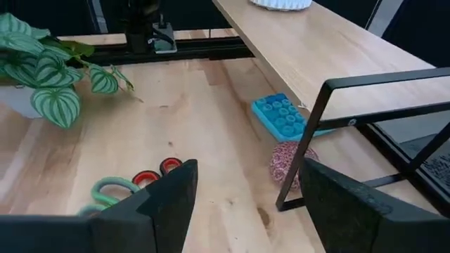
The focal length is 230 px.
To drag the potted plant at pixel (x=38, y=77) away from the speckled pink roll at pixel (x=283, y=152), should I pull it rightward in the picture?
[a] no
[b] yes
a
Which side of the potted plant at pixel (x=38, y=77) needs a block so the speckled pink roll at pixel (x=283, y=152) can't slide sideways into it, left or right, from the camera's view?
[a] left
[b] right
b
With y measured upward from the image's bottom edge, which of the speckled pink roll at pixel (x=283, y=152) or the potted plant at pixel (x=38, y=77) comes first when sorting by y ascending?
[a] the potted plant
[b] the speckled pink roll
b
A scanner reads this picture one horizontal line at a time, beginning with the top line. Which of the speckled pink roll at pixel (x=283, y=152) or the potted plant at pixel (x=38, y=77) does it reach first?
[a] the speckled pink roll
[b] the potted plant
b
